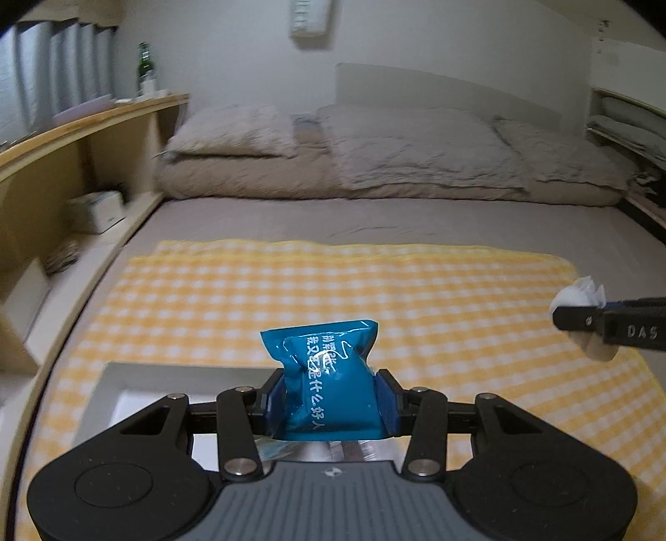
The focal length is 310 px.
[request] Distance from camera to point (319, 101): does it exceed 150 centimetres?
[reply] no
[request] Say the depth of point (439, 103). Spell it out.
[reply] one hundred three centimetres
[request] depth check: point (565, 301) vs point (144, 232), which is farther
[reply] point (144, 232)
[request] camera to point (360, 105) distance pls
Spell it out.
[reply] one hundred one centimetres
